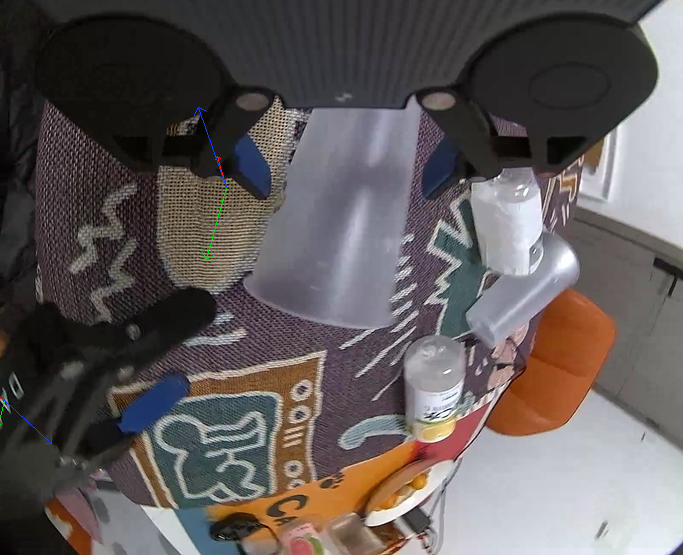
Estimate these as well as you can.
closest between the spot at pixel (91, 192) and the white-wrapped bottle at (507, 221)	spot at pixel (91, 192)
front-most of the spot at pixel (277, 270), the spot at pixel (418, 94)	spot at pixel (418, 94)
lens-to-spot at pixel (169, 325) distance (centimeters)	10.1
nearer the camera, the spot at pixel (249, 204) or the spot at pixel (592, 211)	spot at pixel (249, 204)
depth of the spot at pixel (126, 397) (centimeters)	18.0
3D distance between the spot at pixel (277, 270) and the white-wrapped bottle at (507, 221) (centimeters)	20.4
